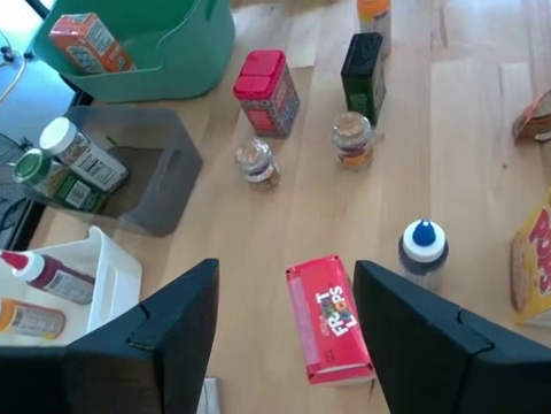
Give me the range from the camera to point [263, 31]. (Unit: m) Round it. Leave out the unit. 0.56
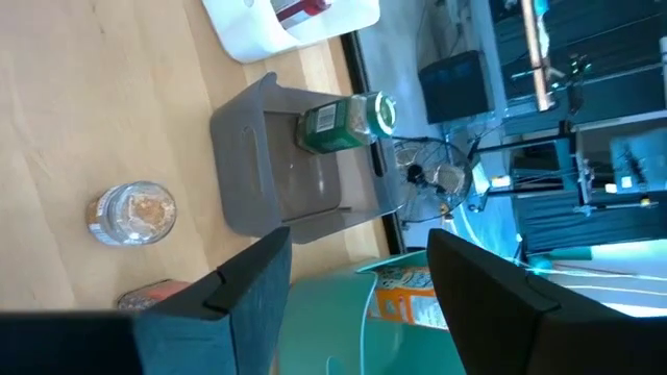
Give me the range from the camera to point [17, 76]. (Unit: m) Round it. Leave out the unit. 0.21
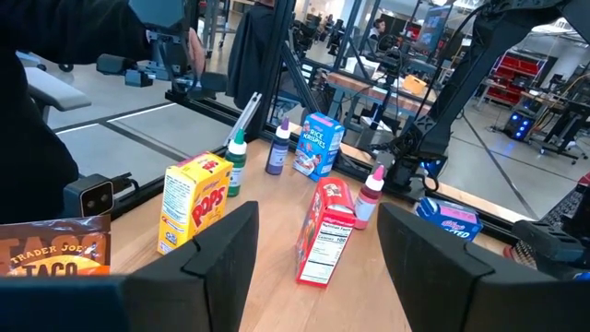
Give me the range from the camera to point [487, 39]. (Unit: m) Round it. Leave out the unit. 0.49
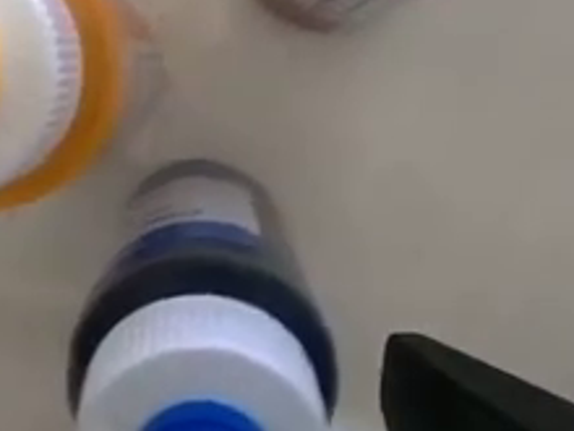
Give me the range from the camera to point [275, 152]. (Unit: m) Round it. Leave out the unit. 0.18
